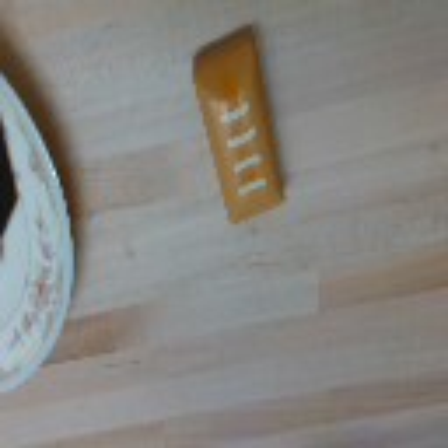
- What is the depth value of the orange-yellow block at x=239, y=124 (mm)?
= 301
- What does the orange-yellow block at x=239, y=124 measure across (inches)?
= 1.7
